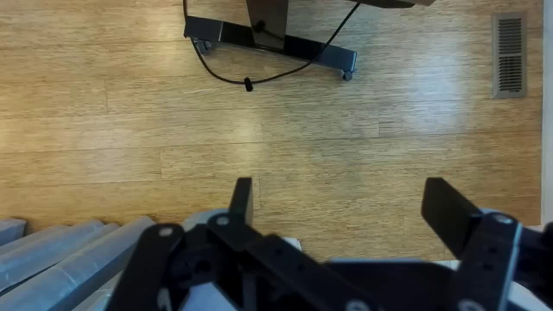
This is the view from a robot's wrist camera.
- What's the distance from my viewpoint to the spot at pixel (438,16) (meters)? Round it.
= 1.11
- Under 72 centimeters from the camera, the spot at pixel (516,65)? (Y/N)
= N
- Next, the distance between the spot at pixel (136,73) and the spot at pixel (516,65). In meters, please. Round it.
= 1.33
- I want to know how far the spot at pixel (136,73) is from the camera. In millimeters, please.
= 1124
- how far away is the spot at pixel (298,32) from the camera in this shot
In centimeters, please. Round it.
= 110
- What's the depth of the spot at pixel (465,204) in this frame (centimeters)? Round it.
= 13
